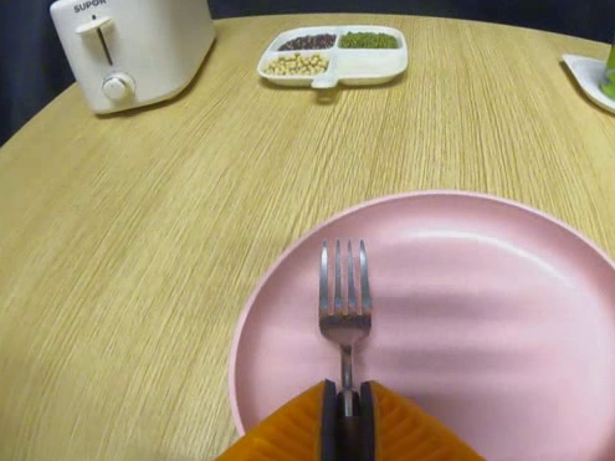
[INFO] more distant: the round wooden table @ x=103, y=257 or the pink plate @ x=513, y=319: The round wooden table
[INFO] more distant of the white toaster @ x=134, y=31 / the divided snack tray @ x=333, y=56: The divided snack tray
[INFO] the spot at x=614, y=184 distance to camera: 251 mm
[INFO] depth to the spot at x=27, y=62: 610 mm
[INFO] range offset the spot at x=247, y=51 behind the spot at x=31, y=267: 223 mm
